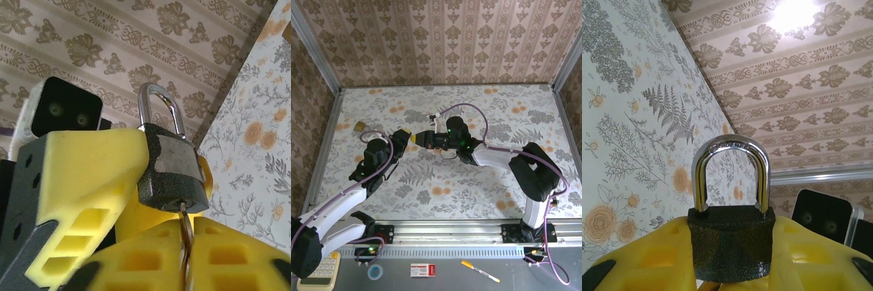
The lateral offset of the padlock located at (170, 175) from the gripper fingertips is 0.5 centimeters left.
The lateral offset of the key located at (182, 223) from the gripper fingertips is 0.1 centimeters left.
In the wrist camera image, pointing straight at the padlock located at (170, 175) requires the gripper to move up.
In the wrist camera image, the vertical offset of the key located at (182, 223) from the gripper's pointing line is 1.0 centimeters up.
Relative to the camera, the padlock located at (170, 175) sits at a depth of 8.5 centimeters.
